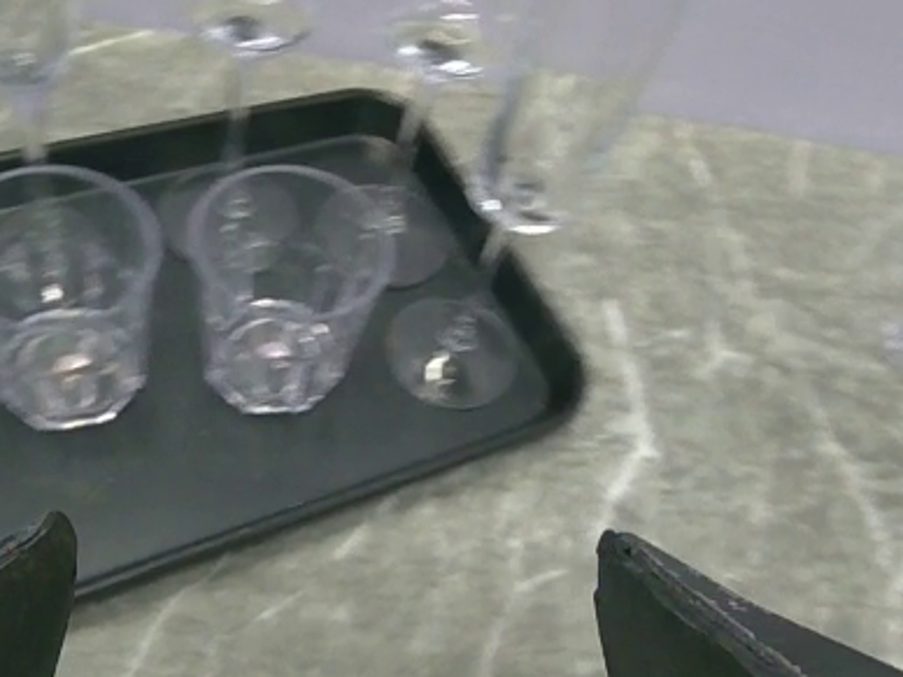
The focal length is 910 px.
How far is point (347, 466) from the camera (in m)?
0.432
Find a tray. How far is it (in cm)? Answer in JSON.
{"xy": [182, 480], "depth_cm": 41.4}
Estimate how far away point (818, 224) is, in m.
0.585
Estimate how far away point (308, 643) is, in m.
0.389
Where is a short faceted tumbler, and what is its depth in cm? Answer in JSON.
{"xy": [54, 303], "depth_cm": 43.7}
